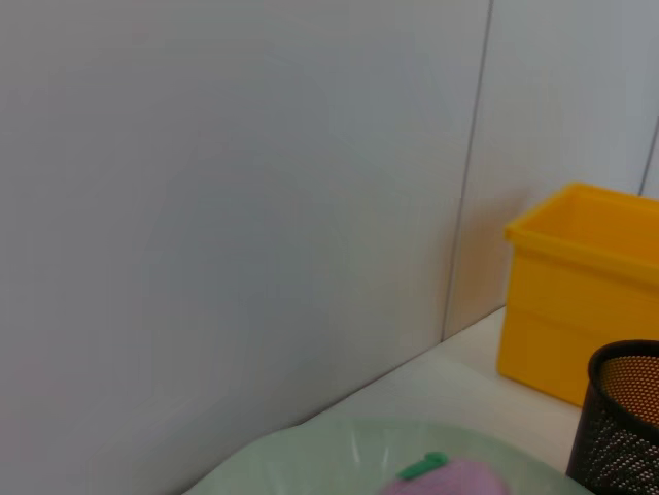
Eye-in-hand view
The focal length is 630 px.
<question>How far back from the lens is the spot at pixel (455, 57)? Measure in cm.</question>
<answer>The spot at pixel (455, 57) sits about 38.7 cm away.</answer>
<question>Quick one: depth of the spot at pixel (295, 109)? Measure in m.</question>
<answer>It's 0.304 m away.</answer>
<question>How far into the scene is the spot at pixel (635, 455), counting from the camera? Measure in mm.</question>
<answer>It's roughly 264 mm from the lens.</answer>
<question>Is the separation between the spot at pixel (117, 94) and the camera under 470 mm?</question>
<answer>Yes</answer>
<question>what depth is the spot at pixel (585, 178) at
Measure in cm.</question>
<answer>61.7 cm, roughly.</answer>
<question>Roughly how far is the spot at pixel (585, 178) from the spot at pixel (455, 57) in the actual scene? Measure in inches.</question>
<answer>I'd say 11.5 in.</answer>
